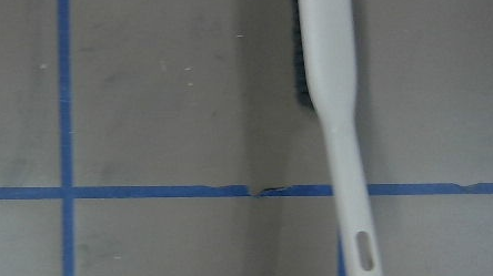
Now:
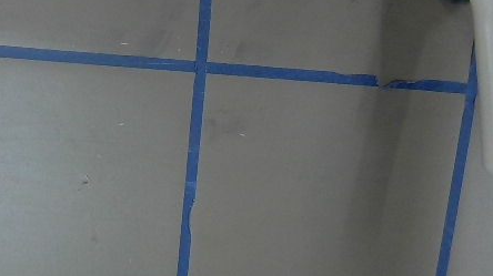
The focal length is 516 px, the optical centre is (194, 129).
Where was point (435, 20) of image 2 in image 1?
[298, 126]
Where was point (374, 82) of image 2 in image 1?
[246, 192]
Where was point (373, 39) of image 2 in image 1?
[239, 150]
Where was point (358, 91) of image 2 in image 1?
[230, 203]
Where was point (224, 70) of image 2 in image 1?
[92, 194]
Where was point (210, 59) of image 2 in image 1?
[76, 184]
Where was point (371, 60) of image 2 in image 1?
[239, 171]
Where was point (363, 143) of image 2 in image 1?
[242, 254]
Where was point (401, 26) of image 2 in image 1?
[265, 134]
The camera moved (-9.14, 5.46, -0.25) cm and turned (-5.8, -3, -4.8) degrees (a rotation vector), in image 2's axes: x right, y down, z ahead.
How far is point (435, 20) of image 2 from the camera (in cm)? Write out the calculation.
In image 1: (298, 126)
Lens distortion: small
Corrected for the turn = (298, 126) rotated by (5.8, 3, 4.8) degrees = (329, 83)
Shift in x = 329 - 435 = -106 px
Pixels from centre = 329 - 194 = 135 px
Depth = (focal length * move right - pixels from centre * move ahead) / shift = (516 * (-9.14) - 135 * (-0.25)) / (-106) = (-4716.24 - (-33.75)) / (-106) = -4682.49 / (-106) = 44.2 cm
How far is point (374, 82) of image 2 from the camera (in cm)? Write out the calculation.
In image 1: (246, 192)
Lens distortion: small
Corrected for the turn = (246, 192) rotated by (5.8, 3, 4.8) degrees = (270, 145)
Shift in x = 270 - 374 = -104 px
Pixels from centre = 270 - 194 = 76 px
Depth = (focal length * move right - pixels from centre * move ahead) / shift = (516 * (-9.14) - 76 * (-0.25)) / (-104) = (-4716.24 - (-19)) / (-104) = -4697.24 / (-104) = 45.2 cm
